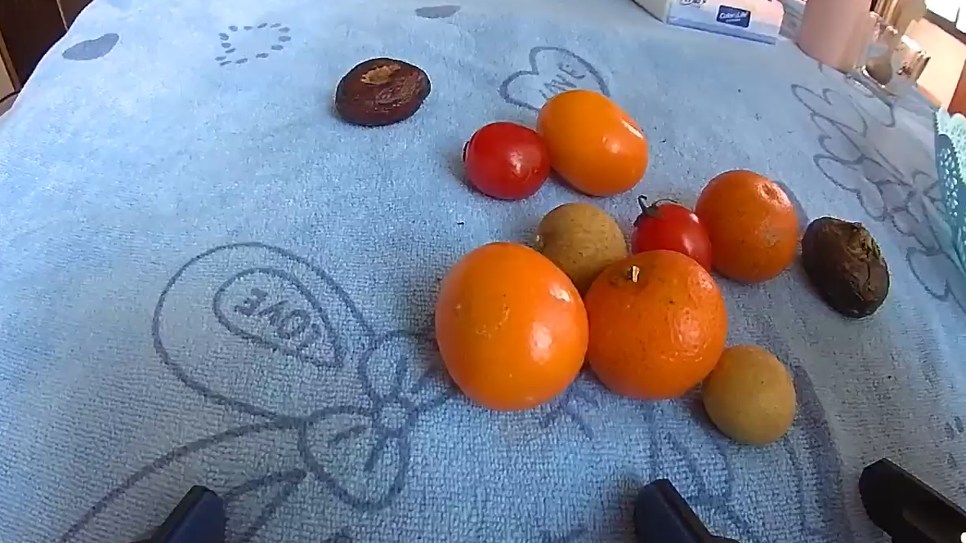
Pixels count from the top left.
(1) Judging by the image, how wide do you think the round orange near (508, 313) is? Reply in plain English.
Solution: Width-wise, the round orange near (508, 313) comes in at 35 mm.
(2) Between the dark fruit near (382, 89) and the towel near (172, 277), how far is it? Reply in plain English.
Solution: The distance from the towel near (172, 277) to the dark fruit near (382, 89) is 115 mm.
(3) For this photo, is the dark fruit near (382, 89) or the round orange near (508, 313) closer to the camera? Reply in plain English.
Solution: Comparing how far the dark fruit near (382, 89) and the round orange near (508, 313) are from the camera, the nearer is the round orange.
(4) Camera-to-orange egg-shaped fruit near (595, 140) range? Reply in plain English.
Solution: The orange egg-shaped fruit near (595, 140) appears at a camera distance of 158 mm.
